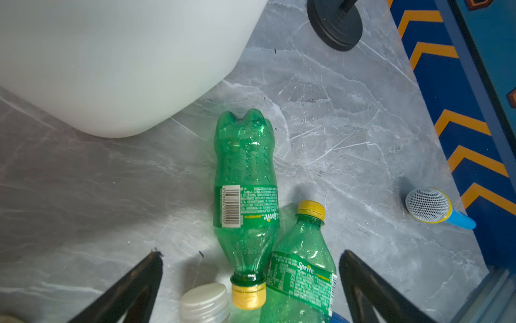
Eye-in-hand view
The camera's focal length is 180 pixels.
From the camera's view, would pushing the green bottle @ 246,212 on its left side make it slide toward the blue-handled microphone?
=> yes
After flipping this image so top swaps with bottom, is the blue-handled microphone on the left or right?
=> right
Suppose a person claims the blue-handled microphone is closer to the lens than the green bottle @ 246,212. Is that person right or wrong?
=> wrong
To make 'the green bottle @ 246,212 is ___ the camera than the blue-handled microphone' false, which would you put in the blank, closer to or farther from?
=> farther from
